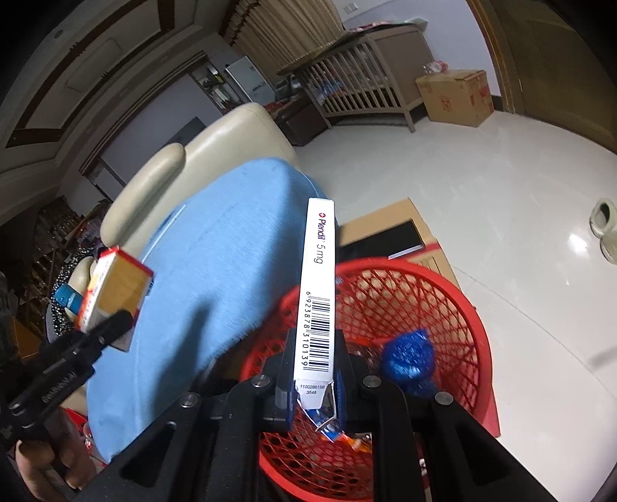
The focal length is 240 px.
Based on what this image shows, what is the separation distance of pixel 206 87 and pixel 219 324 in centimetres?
520.3

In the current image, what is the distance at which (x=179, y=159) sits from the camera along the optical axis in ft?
2.463

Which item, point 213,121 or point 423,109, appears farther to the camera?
point 213,121

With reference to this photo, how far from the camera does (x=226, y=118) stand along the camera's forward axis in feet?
2.537

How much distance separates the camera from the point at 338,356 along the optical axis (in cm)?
9.4

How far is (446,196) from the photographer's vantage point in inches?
38.67

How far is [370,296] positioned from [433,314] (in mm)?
79

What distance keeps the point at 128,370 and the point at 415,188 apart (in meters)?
1.351

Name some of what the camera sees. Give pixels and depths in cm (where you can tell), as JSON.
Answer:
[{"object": "red mesh basket", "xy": [444, 309]}, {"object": "crumpled blue wrapper", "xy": [409, 355], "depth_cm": 23.4}, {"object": "thin white Plendil box", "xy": [318, 286], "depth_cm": 11.1}]

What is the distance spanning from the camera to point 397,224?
16.98 inches

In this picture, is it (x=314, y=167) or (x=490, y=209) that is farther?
(x=314, y=167)

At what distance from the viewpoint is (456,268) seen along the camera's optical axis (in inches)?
30.12

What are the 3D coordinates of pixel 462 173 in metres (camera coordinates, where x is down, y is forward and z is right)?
(-0.522, 1.003, 0.800)

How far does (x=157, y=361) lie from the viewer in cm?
26.9

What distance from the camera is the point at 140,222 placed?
2.572ft

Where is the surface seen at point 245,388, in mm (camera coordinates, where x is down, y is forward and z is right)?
(41, 74, -23)

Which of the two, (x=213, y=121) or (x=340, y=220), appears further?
(x=213, y=121)

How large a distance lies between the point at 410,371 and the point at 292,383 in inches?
7.67
